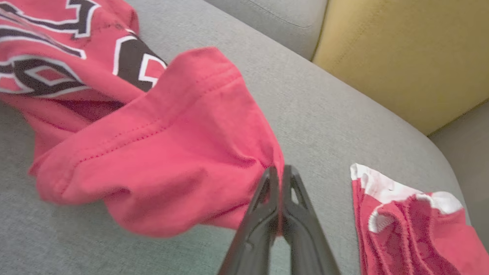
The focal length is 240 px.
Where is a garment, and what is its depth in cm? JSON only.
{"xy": [164, 150], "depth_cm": 10.6}
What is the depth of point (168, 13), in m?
0.277
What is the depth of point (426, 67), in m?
0.422
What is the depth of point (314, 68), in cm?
37.2
